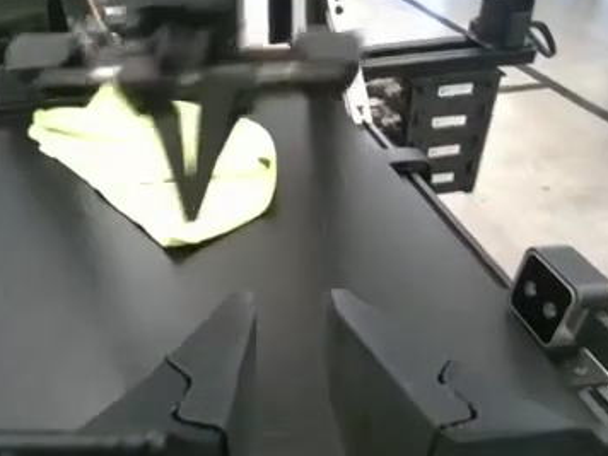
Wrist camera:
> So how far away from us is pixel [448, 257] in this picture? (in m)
0.409
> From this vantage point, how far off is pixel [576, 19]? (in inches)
152.6
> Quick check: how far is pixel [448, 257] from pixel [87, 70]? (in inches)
10.7
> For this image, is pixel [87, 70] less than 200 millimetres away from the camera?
no
